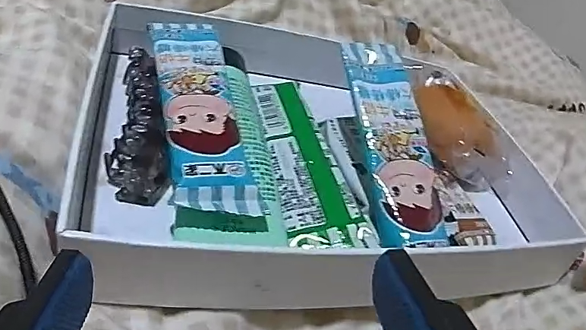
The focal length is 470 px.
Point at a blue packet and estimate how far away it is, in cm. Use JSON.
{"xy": [211, 175], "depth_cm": 19.1}
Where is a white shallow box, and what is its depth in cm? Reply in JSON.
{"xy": [139, 264], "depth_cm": 14.6}
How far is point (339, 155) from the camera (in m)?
0.241
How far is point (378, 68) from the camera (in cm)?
24.3
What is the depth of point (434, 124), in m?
0.260
